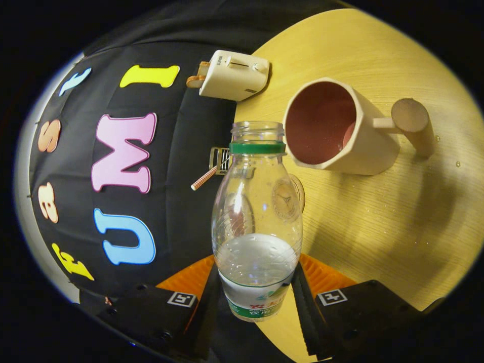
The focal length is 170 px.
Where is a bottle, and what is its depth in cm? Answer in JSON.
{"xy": [257, 210], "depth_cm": 8.8}
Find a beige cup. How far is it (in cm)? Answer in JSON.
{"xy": [340, 133], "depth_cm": 18.5}
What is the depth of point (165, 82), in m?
0.518
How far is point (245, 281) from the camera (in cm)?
9.0
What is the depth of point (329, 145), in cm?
18.0
